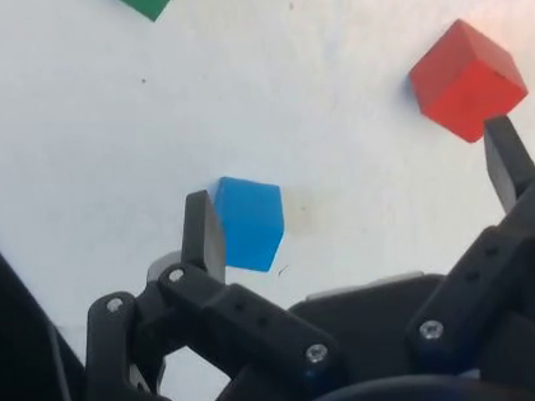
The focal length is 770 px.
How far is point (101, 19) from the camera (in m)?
0.509
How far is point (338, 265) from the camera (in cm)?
68.2
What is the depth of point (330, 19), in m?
0.511
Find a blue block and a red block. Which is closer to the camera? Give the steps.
Blue block: pixel (247, 206), depth ≈ 58.9 cm
Red block: pixel (468, 83), depth ≈ 48.6 cm
Comparison: 48.6 < 58.9
Closer to the camera: red block
